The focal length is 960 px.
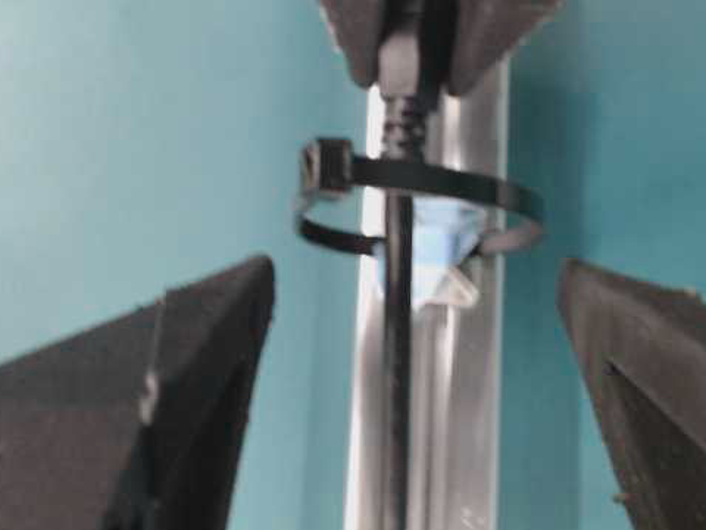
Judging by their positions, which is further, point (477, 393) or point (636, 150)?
point (636, 150)

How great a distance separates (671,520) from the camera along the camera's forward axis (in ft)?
0.37

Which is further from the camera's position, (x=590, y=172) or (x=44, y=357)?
(x=590, y=172)

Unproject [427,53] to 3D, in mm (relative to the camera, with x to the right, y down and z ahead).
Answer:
(11, -31, 138)

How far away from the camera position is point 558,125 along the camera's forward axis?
23.2cm

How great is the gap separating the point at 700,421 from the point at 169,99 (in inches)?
6.76

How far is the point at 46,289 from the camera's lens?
22.9cm

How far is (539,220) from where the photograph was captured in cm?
15.7

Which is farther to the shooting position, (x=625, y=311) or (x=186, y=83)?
(x=186, y=83)

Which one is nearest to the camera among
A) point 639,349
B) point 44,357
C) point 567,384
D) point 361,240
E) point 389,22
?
point 44,357

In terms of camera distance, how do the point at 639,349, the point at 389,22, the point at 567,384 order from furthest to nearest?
the point at 567,384, the point at 389,22, the point at 639,349

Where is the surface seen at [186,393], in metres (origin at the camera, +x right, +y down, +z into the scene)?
(-0.016, 0.012, 0.091)

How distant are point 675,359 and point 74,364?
62 mm

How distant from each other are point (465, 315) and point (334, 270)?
0.04 m

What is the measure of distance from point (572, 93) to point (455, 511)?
10.6cm

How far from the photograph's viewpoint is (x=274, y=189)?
0.759 ft

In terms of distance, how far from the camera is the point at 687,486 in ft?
0.38

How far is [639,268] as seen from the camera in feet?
0.73

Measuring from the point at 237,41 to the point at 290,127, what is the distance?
27 mm

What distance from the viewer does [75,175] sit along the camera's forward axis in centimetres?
23.4

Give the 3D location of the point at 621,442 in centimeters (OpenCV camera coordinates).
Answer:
(3.5, 2.3, 12.6)

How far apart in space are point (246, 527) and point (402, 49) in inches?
4.87

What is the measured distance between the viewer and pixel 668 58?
0.23 meters
